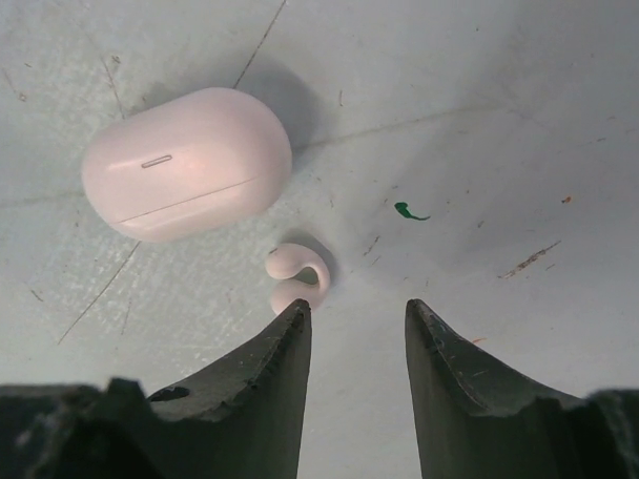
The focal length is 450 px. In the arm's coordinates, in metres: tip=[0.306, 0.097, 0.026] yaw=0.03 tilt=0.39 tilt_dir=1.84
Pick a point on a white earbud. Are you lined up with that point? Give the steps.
White earbud: at (290, 257)
Going straight down, the gripper lands at: (362, 271)
Error right in the image: about -0.025 m
Error up in the image: about 0.010 m
Image right, in the arm's axes = (cos(yaw), sin(yaw)) = (cos(0.03), sin(0.03)) = (1.000, 0.030)
Image up, in the arm's axes = (-sin(yaw), cos(yaw)) = (-0.030, 1.000)
Move = error right * image right + error up * image up = -0.025 * (1.000, 0.030) + 0.010 * (-0.030, 1.000) = (-0.025, 0.009) m
Target = tip + move = (0.306, 0.097) + (-0.025, 0.009) = (0.281, 0.106) m
Length of the move = sqrt((-0.025)^2 + 0.009^2) = 0.027 m
Lined up (within 0.02 m)? 0.027 >= 0.02, so no
